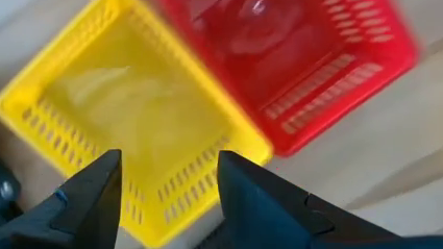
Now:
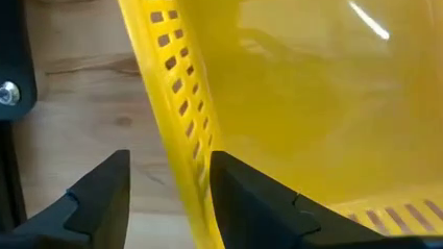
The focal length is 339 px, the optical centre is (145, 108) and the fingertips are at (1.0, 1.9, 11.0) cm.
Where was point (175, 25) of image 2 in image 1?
[66, 132]
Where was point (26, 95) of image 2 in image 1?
[15, 187]
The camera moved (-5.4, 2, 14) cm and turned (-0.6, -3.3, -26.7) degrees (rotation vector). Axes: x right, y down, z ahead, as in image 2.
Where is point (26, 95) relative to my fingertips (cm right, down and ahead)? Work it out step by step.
Match in image 1: (15, 187)
Lens distortion: small, but there's too little parallax to triangulate reliably
Estimated depth ≈ 13.3 cm
Right of the camera = (x − centre x) × depth / focal length = (26 − 145) × 13.3 / 339 = -4.7 cm
Down from the camera = (y − centre y) × depth / focal length = (95 − 108) × 13.3 / 339 = -0.5 cm
From the fingertips = (right, down, depth) − fingertips = (-4.7, -0.5, 13.3) − (1.0, 1.9, 11.0) = (-5.7, -2.4, 2.3) cm
Between the fingers? no
